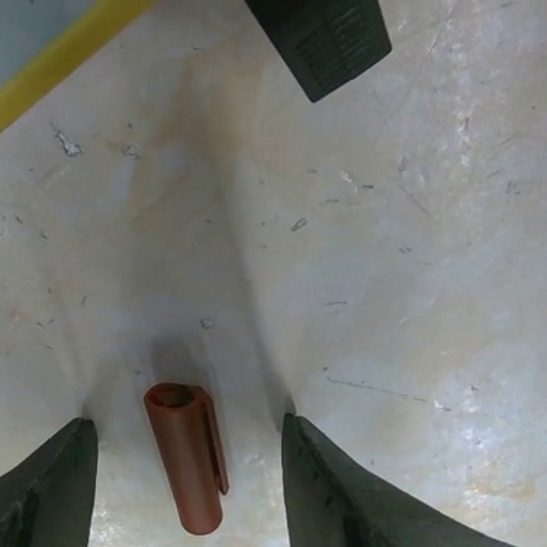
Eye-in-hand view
The distance from the camera to the red-brown marker cap is 13.8 cm.
The red-brown marker cap measures 1.4 cm across.
